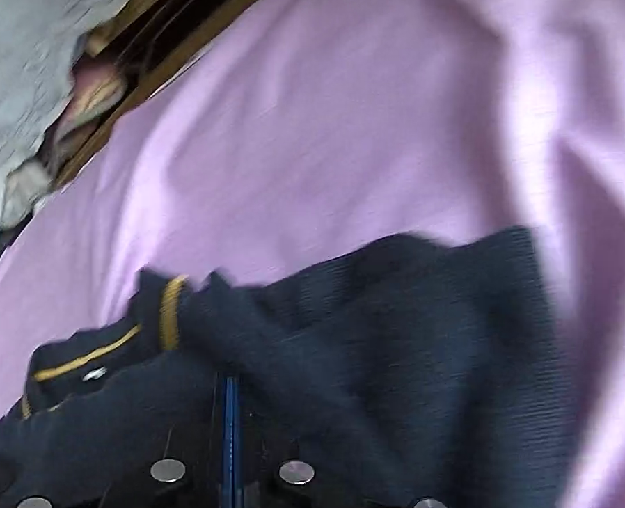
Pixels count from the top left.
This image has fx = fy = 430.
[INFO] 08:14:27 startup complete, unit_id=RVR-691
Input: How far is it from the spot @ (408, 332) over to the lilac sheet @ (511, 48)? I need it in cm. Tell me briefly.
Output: Looks like 10.6 centimeters.
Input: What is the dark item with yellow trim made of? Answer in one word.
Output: Fabric
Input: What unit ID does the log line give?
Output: The log line gives the unit ID as RVR-691.
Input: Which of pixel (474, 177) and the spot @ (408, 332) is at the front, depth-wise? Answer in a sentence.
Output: The nearer one is the spot @ (408, 332).
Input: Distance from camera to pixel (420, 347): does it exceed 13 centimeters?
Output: no
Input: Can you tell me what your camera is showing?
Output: A dark navy piece of cloth with yellow trim lies on a light purple fabric surface, with part of a black gripper at the bottom and some pale material in the top left corner.
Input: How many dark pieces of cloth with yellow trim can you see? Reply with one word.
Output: One
